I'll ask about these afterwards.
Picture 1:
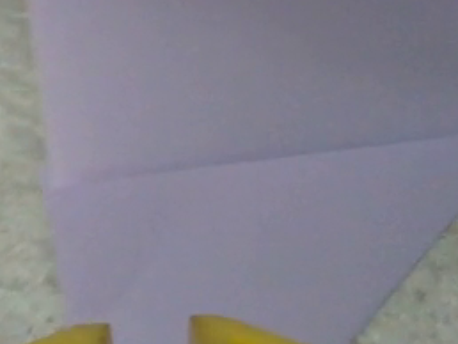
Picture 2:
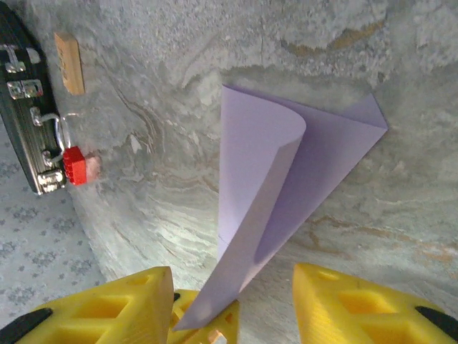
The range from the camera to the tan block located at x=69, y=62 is 30 centimeters.
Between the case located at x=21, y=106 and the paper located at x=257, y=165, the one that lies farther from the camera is the case.
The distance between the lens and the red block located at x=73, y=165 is 43 centimeters.
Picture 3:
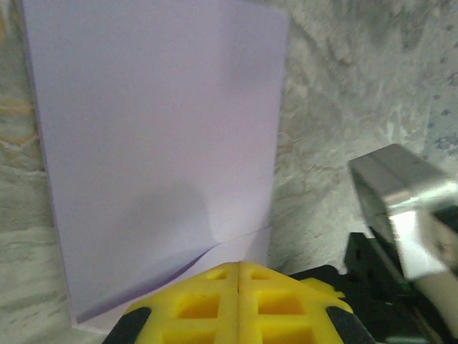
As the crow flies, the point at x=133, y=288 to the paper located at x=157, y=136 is 5 centimeters.
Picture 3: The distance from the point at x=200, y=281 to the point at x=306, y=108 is 12 centimeters.
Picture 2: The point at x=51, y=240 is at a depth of 68 centimeters.
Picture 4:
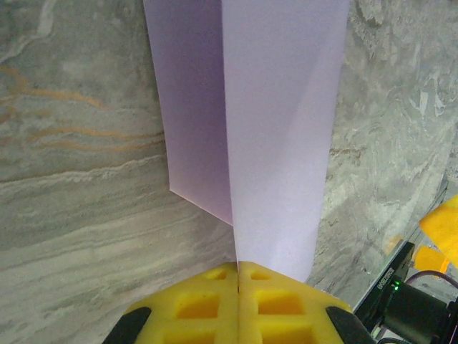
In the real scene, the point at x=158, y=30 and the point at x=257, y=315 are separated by 7 centimeters, point to point.
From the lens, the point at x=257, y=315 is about 6 centimeters away.
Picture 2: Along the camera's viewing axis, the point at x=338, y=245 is 13 centimeters out.
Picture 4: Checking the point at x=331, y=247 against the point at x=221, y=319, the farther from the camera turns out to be the point at x=331, y=247.
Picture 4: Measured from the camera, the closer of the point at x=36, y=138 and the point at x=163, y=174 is the point at x=36, y=138.
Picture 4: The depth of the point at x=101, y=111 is 7 centimeters.
